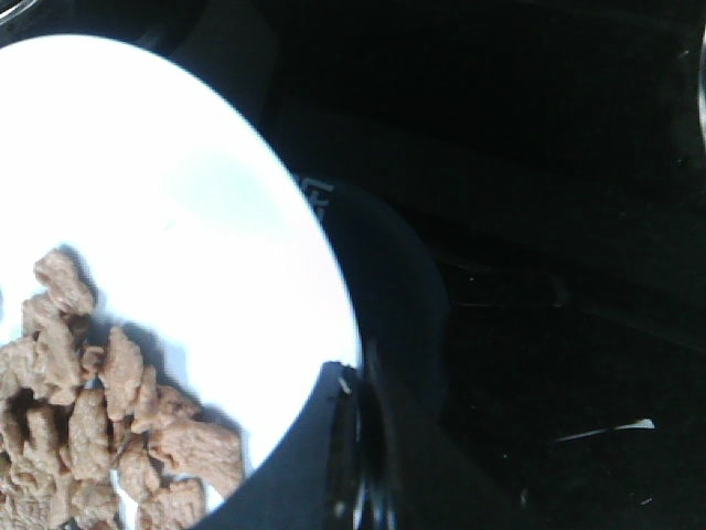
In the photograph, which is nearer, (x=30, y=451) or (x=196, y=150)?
(x=196, y=150)

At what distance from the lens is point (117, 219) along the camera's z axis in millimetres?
164

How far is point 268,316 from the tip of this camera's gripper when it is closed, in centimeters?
3.8

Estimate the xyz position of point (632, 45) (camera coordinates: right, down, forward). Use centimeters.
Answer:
(9.5, -6.9, 18.4)

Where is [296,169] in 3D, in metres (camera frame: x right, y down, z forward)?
(-0.021, -0.033, 0.214)

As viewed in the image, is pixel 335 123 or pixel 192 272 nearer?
pixel 192 272

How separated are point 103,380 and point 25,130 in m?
0.078

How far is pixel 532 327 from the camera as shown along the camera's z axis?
18.7 centimetres

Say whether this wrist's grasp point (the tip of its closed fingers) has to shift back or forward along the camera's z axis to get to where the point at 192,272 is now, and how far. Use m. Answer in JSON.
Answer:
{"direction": "forward", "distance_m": 0.037}

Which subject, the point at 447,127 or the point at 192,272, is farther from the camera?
the point at 447,127

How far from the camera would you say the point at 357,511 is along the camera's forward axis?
0.301 feet

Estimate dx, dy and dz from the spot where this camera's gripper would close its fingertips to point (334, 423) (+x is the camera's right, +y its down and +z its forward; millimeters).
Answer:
(-5, -5, -30)

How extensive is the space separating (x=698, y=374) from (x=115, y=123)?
7.47 inches

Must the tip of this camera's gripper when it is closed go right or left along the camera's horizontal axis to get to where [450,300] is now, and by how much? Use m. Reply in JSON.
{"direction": "right", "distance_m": 0.033}

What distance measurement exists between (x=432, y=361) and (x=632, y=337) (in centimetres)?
6.5

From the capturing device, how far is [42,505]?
0.168 meters

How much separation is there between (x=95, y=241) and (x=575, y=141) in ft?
0.528

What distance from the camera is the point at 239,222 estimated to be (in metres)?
0.138

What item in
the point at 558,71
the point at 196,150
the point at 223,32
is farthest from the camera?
the point at 223,32

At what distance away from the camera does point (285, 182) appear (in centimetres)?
12.3

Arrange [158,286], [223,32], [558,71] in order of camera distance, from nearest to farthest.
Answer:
[158,286] < [558,71] < [223,32]

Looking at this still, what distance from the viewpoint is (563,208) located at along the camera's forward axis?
18.7cm

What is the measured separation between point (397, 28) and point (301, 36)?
1.51 inches

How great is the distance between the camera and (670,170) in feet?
0.586

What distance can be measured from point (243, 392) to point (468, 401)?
8.4 centimetres

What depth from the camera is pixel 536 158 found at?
0.190 m

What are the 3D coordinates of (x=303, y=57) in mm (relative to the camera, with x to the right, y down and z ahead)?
(-18, -76, 215)
